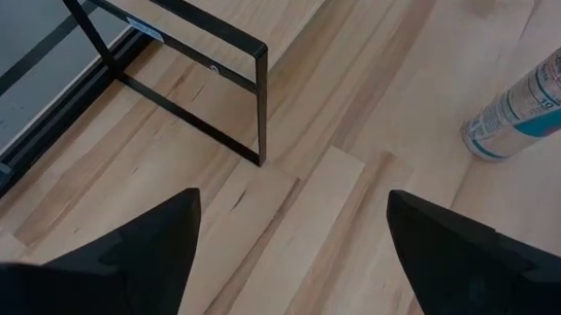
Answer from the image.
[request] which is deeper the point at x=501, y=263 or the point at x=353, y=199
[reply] The point at x=353, y=199, it's more distant.
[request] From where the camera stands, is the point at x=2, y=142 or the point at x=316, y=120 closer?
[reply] The closer one is the point at x=316, y=120.
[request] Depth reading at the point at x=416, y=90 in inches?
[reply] 15.4 in.
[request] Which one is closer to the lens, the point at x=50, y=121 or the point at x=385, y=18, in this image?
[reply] the point at x=50, y=121
